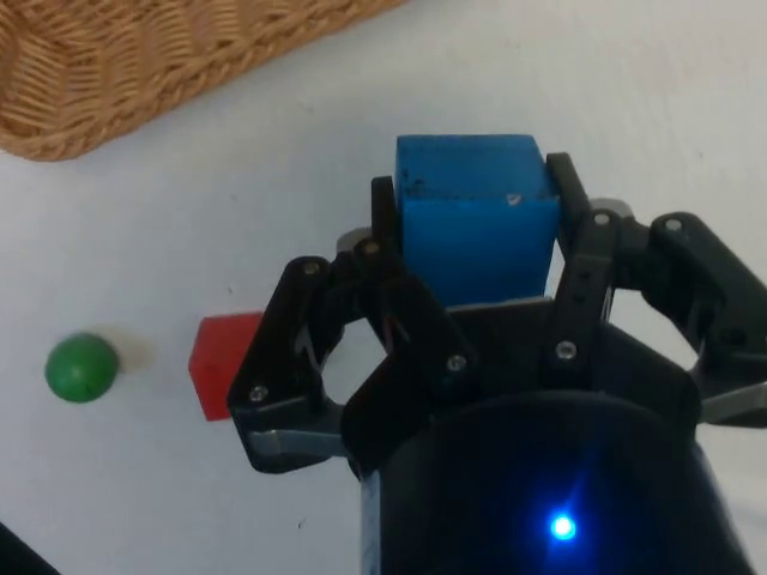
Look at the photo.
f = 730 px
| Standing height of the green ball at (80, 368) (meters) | 0.042 |
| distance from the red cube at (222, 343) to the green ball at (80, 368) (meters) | 0.091 |
